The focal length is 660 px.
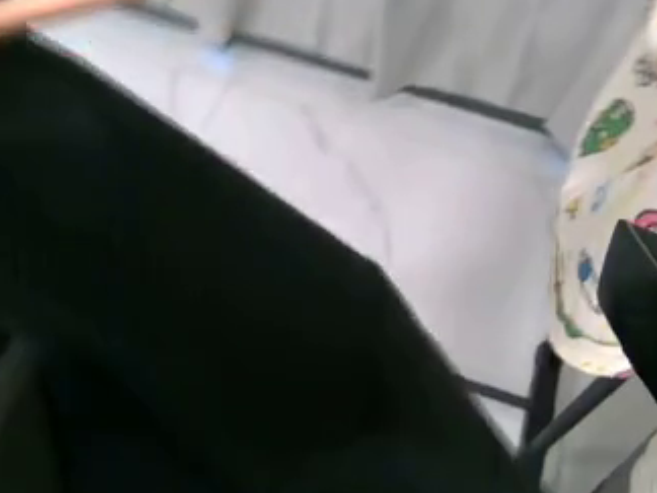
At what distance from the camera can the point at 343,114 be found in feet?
4.64

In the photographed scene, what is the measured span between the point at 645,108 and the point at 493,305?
0.75 meters

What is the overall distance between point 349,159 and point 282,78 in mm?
265

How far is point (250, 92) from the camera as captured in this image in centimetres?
143.2

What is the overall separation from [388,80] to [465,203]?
0.32 meters

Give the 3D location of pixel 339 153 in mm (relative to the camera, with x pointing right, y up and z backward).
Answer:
(21, 191, -1357)

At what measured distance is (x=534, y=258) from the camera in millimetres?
1245

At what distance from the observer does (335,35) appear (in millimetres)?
1435

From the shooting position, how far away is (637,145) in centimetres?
47.5

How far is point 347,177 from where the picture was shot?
132.5 cm

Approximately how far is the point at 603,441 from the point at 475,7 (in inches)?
32.77

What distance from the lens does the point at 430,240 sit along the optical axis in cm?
125.4

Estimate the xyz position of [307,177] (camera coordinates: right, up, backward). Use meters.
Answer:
(-0.044, 0.137, -1.318)

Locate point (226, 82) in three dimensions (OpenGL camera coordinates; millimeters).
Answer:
(-226, 360, -1443)

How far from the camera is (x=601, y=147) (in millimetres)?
508

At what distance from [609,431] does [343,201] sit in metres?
0.62

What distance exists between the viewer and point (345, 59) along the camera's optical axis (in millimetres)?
1459

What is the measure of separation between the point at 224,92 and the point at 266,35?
17.2cm
